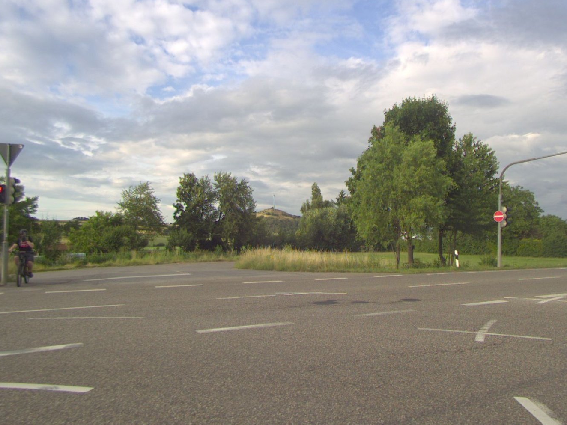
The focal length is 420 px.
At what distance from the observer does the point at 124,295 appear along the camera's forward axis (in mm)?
10463

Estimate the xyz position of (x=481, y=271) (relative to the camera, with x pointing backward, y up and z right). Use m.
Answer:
(-19.02, -2.58, 9.03)

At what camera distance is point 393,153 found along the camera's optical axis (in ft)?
88.1

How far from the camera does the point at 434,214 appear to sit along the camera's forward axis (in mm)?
25498

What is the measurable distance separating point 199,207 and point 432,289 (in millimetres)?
65258

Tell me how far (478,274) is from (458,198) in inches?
547

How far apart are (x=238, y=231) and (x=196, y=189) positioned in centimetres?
1025

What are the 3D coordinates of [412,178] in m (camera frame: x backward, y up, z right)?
(-25.02, 1.92, 7.69)

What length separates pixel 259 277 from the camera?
15621 millimetres

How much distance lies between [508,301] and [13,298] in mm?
11573

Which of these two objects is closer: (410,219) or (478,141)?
(410,219)

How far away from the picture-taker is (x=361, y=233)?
1069 inches

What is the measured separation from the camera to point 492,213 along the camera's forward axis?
24.3 meters

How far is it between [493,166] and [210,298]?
26.1 meters

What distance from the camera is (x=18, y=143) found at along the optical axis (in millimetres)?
13633

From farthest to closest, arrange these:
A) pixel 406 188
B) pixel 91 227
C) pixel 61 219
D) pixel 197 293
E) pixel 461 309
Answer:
pixel 61 219
pixel 91 227
pixel 406 188
pixel 197 293
pixel 461 309

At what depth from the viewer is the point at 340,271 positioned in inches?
718

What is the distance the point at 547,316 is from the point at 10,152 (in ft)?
50.0

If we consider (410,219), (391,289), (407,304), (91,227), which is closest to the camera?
(407,304)

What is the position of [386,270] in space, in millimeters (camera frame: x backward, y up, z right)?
(-19080, -2538, 4717)

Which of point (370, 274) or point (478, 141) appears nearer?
point (370, 274)

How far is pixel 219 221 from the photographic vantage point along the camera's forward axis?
2999 inches

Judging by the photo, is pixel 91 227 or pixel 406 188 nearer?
pixel 406 188
